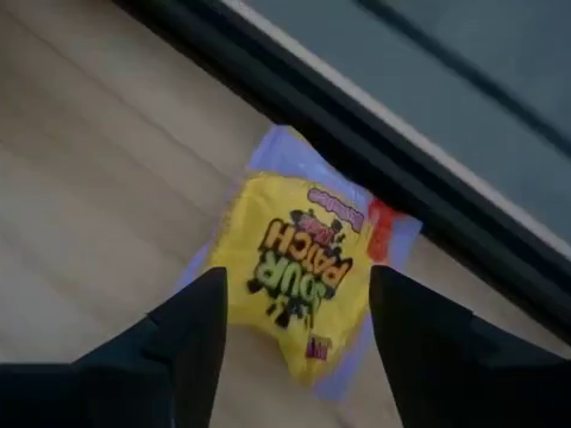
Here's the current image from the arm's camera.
> Checking: how far is point x=46, y=211 from my camera right now? Round it. Answer in a sentence.
The camera sees point x=46, y=211 at a depth of 14 centimeters.
> Tell me which of point x=258, y=265 and point x=483, y=194 sits nearer to the lens. Answer in a sentence.
Comparing point x=258, y=265 with point x=483, y=194, the nearer to the camera is point x=258, y=265.
> how about point x=77, y=89, is it farther than 30 centimeters from the camera
no
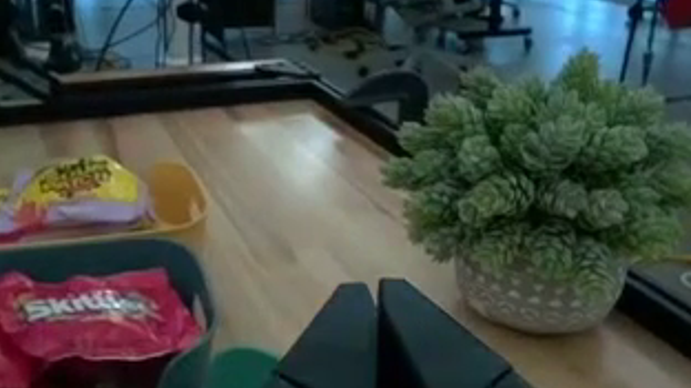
> Checking: how far is point x=227, y=65 from my camera right now? Round it. Answer in a sentence.
The camera sees point x=227, y=65 at a depth of 88 centimeters.
> Tell me which of point x=444, y=251 and point x=661, y=34 sits nearer to the lens. Answer in a sentence.
Comparing point x=444, y=251 with point x=661, y=34, the nearer to the camera is point x=444, y=251.
> how about point x=142, y=324, is it farther than 54 centimeters from the camera
no
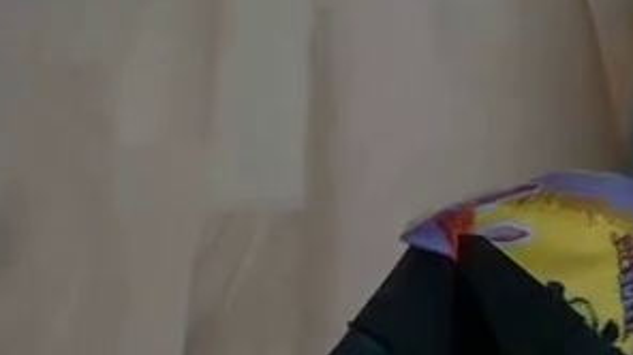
> Checking: how far is point x=582, y=41 from my camera right now? Round it. Answer in a sentence.
The camera sees point x=582, y=41 at a depth of 32 centimeters.
> how about point x=274, y=135, is it farther than 50 centimeters from the camera
no
